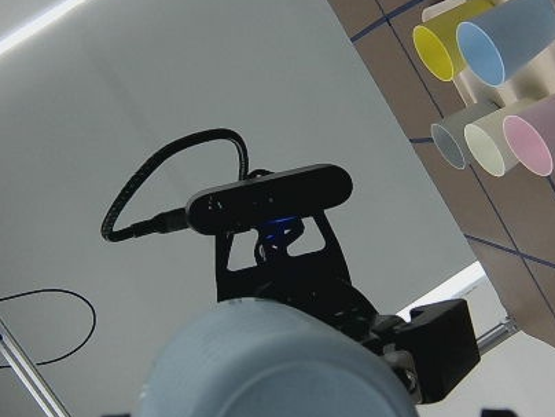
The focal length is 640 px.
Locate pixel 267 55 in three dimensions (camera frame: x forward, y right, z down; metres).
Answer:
(2.431, -0.040, -0.582)

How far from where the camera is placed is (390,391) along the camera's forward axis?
170mm

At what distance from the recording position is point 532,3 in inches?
25.45

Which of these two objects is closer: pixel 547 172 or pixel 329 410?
pixel 329 410

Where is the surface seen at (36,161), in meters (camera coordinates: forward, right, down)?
(2.371, -0.905, -0.176)

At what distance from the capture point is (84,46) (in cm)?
233.5

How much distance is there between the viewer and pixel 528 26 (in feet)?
2.099

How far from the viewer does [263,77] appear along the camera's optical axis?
8.008ft

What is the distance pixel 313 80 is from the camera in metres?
2.468

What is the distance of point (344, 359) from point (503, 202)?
0.976 meters

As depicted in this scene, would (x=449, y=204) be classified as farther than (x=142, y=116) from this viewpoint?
No

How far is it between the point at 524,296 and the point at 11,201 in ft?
6.138

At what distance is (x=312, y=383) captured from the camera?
0.164 meters

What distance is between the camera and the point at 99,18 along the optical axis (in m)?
2.328

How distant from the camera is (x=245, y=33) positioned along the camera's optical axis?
240.8 centimetres

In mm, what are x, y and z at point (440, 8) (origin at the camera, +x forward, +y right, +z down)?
(863, 218, -267)

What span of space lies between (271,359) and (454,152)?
31.73 inches

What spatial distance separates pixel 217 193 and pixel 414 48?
2.624 feet

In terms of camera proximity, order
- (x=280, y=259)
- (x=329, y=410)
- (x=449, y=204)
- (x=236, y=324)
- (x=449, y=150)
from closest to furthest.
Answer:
(x=329, y=410), (x=236, y=324), (x=280, y=259), (x=449, y=150), (x=449, y=204)

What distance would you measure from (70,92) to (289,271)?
7.318 ft

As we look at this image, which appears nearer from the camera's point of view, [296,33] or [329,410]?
[329,410]

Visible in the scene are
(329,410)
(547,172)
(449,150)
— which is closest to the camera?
(329,410)

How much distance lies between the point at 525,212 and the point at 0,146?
1960mm
